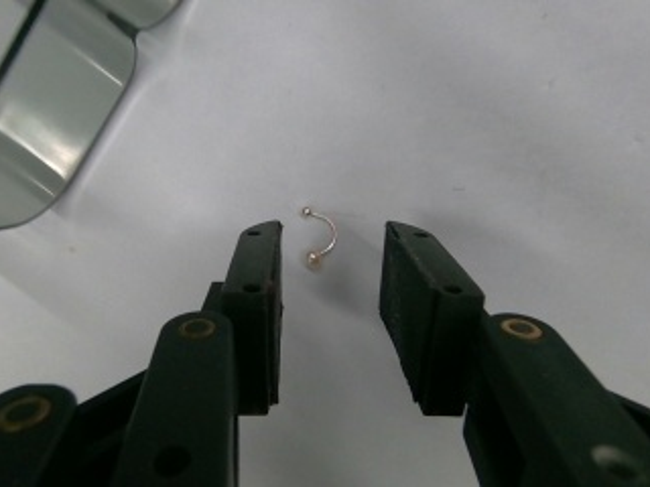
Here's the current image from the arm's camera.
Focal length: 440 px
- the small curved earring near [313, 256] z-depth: 12 cm
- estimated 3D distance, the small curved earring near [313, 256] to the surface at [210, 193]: 3 cm
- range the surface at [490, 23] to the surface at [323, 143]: 5 cm
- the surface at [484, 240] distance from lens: 12 cm
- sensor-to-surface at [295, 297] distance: 12 cm
